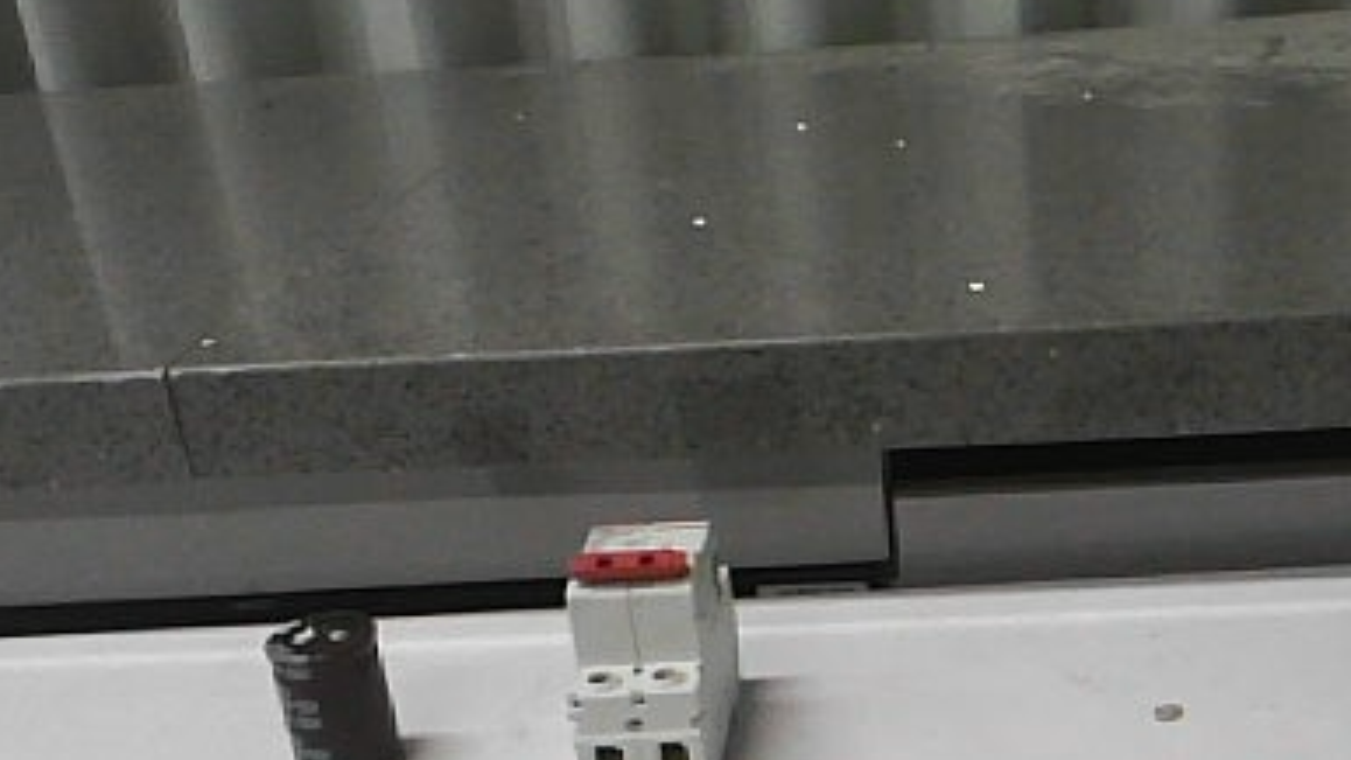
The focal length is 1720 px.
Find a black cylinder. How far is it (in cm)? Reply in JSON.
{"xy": [334, 705], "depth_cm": 49.5}
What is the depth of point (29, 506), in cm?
59.9
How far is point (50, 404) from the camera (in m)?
0.57
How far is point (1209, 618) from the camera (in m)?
0.56
